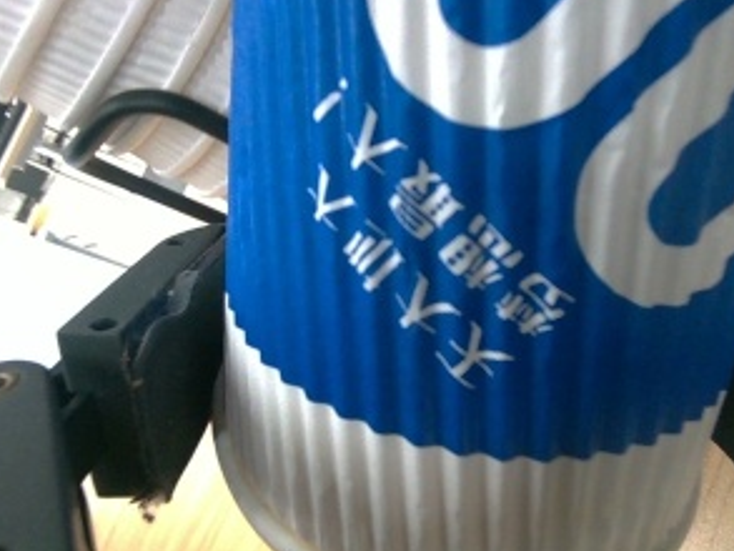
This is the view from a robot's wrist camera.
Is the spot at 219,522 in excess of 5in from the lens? yes
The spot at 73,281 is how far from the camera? about 203cm
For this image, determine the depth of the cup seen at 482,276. about 5cm
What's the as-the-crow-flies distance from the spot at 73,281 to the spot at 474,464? about 223cm
